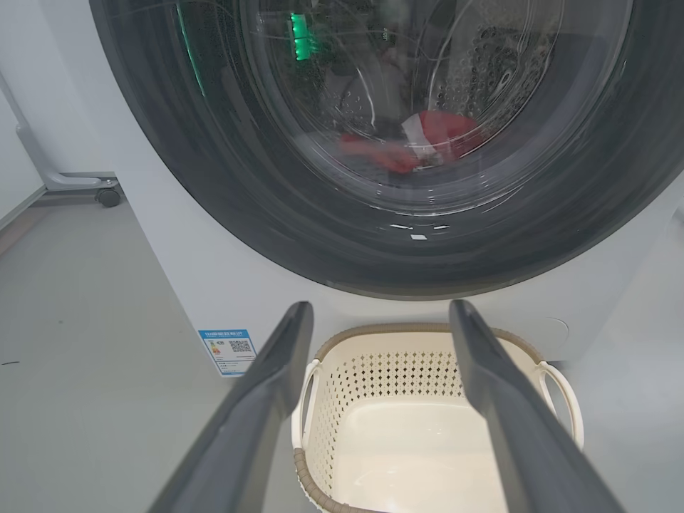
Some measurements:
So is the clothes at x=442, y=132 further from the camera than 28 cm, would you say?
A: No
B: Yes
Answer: B: Yes
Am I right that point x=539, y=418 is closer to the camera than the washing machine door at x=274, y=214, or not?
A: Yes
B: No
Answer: A: Yes
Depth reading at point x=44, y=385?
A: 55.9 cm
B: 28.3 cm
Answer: A: 55.9 cm
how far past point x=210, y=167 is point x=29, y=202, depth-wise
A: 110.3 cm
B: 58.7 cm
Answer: B: 58.7 cm
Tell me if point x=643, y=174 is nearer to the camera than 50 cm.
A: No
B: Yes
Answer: B: Yes
